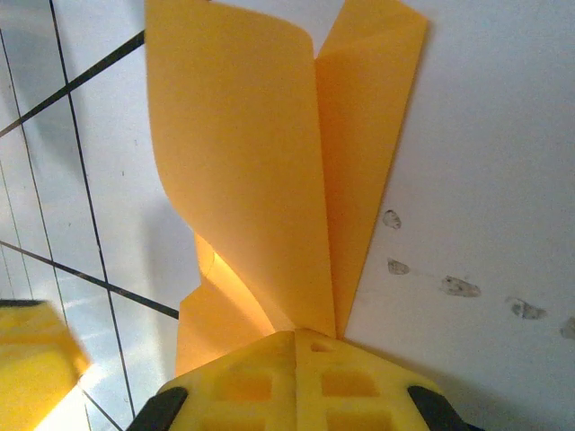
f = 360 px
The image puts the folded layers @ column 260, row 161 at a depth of 6.7 centimeters.
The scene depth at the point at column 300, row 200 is 7.1 centimeters.
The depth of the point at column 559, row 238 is 5.2 centimeters.
